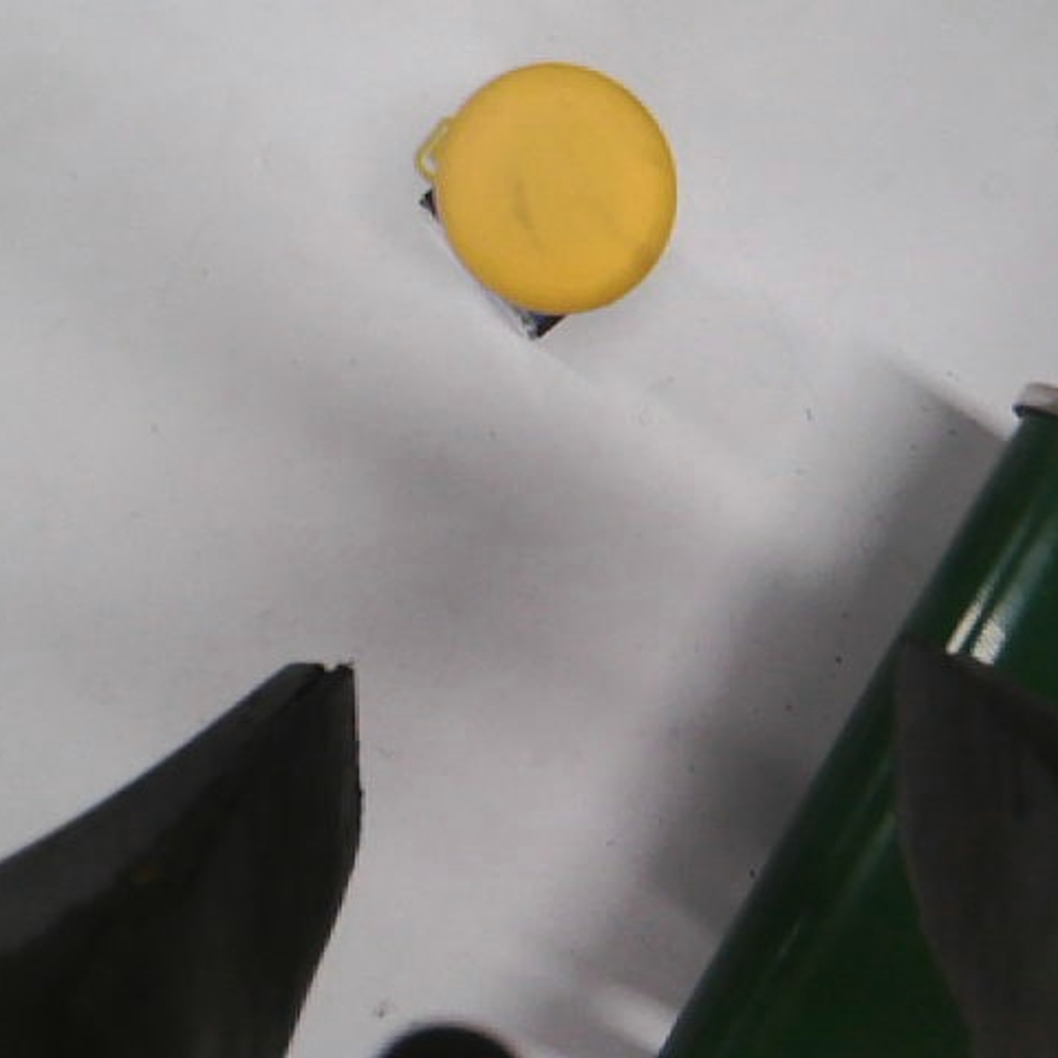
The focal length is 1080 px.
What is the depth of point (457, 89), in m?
0.237
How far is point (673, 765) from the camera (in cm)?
26.0
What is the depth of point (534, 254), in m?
0.169
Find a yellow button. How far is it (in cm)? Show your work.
Location: (552, 175)
Edges: (469, 101), (645, 277)
Size in the image = √((645 - 469)² + (277 - 101)²) = 249 px
Actual size ≈ 3.8 cm
Depth = focal length × actual size / size in the image = 1080 × 3.8 / 249 = 16.5 cm
